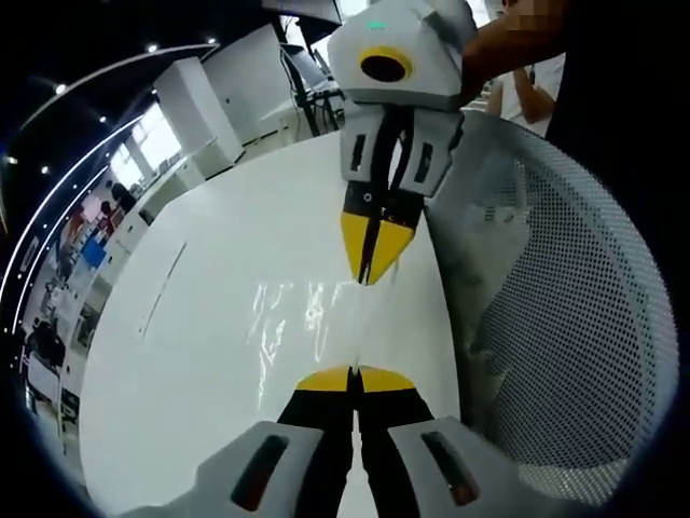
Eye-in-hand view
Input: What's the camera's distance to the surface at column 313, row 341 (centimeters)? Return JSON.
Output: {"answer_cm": 24.3}
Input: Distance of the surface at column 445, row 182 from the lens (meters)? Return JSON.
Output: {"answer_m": 0.277}
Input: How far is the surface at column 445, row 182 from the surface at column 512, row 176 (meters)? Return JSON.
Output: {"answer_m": 0.112}
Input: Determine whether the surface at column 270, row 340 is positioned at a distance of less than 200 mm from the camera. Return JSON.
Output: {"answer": false}
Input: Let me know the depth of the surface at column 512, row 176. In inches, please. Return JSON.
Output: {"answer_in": 6.8}
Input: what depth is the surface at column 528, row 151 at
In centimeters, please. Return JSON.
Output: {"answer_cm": 14.6}
